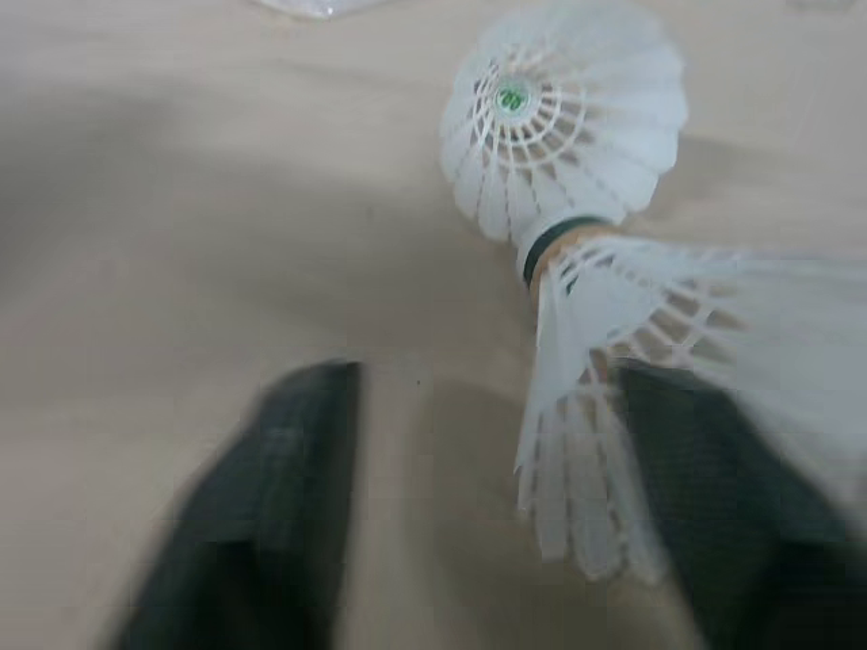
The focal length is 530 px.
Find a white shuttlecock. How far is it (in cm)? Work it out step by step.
Pixel: (564, 115)
Endpoints: (442, 139), (684, 92)
Apparent size = √((684 - 442)² + (139 - 92)²) = 247 px
Real size ≈ 7.5 cm
Distance from the camera = focal length × real size / apparent size = 530 × 7.5 / 247 = 16.1 cm
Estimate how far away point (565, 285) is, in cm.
12.7
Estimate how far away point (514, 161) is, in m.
0.164
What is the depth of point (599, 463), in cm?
9.8
